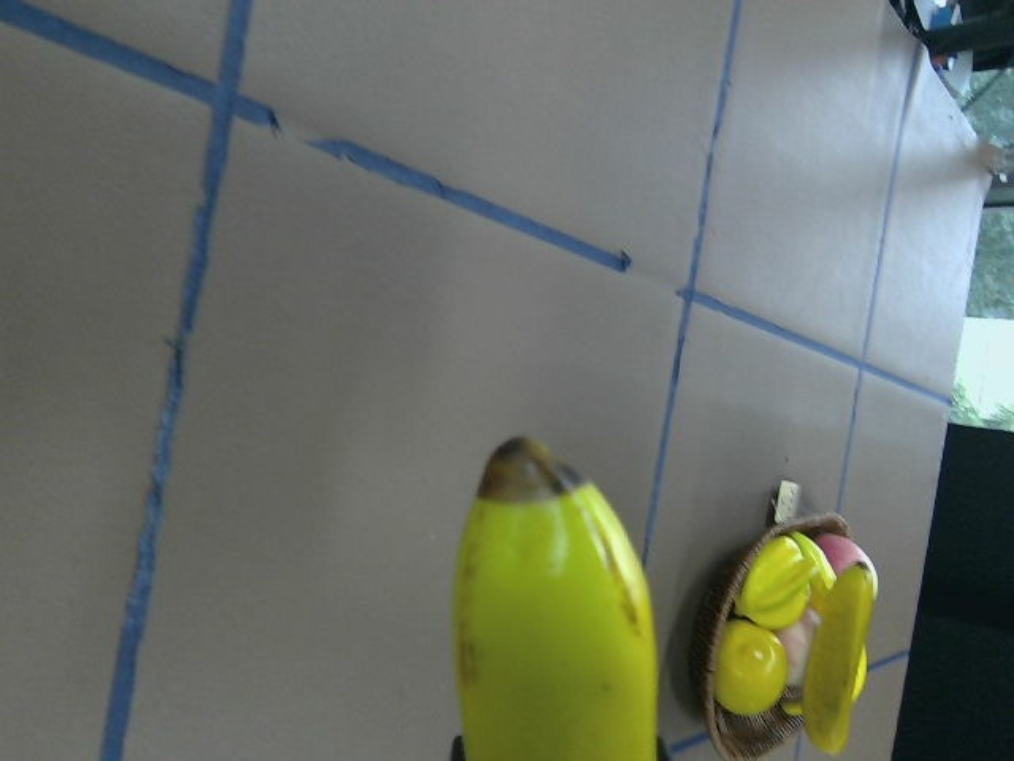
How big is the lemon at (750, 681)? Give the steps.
Actual size ~ 7.4 cm
Opposite edges: (748, 714), (756, 624)
Apparent size = sqrt((756 - 748)**2 + (714 - 624)**2) = 90 px
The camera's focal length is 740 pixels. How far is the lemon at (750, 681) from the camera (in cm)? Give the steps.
Distance = focal length * actual size / apparent size = 740 * 7.4 / 90 = 60.8 cm
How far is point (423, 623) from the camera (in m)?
0.445
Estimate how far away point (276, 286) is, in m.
0.354
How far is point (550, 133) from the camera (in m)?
0.473
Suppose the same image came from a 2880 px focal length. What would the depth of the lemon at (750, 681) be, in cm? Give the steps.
Distance = focal length * actual size / apparent size = 2880 * 7.4 / 90 = 236.8 cm
